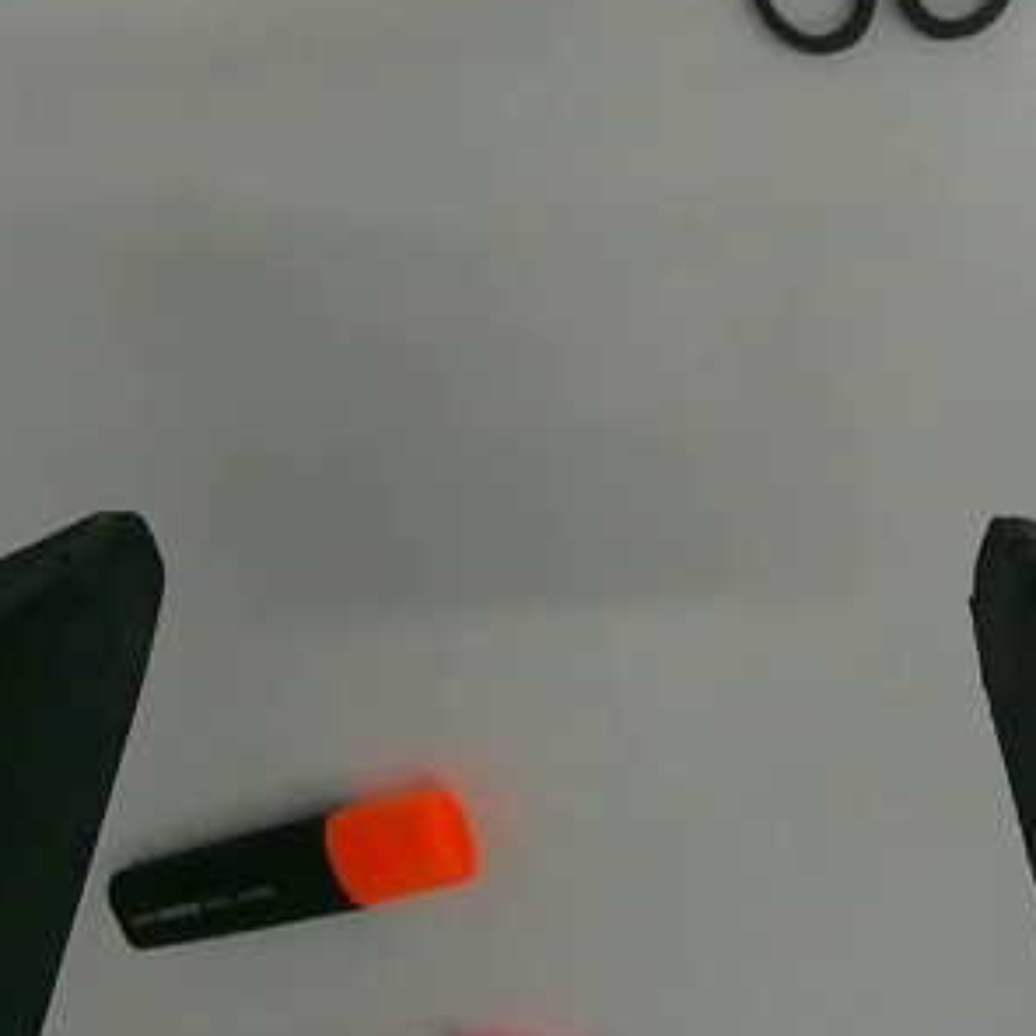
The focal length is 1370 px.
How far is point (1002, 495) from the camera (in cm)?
31.2
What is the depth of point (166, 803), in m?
0.373
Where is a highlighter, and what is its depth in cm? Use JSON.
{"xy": [372, 852], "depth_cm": 34.7}
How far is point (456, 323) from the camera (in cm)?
32.6
